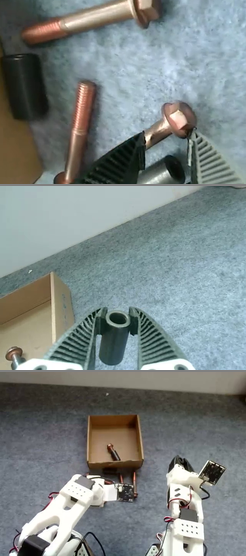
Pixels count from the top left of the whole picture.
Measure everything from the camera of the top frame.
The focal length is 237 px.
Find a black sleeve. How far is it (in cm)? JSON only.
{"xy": [25, 86], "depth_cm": 12.7}
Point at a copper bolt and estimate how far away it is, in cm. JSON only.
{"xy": [168, 124], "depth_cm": 12.1}
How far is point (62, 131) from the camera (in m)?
0.149
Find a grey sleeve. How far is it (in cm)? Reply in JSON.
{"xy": [159, 180], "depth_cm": 13.4}
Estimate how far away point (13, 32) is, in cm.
13.2
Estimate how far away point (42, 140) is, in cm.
15.4
